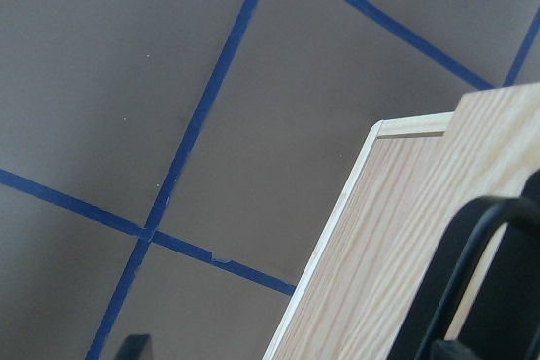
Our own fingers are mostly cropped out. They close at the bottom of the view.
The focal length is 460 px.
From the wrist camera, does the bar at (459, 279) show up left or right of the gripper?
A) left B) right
B) right

